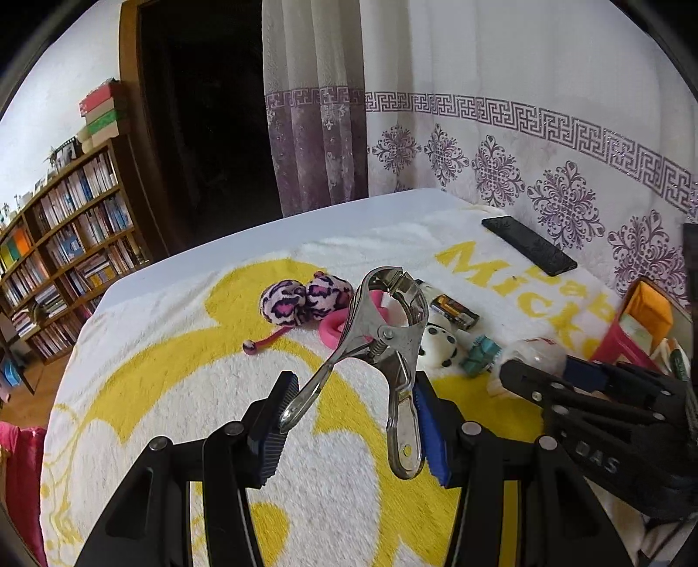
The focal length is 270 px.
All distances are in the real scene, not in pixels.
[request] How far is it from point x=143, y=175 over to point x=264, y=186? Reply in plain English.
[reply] The estimated distance from point x=264, y=186 to point x=143, y=175 is 186.9cm.
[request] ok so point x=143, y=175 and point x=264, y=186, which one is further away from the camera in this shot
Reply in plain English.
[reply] Out of point x=143, y=175 and point x=264, y=186, the one further from the camera is point x=264, y=186.
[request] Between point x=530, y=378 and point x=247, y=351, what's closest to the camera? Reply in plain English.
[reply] Comparing how far point x=530, y=378 and point x=247, y=351 are from the camera, the nearer is point x=530, y=378.
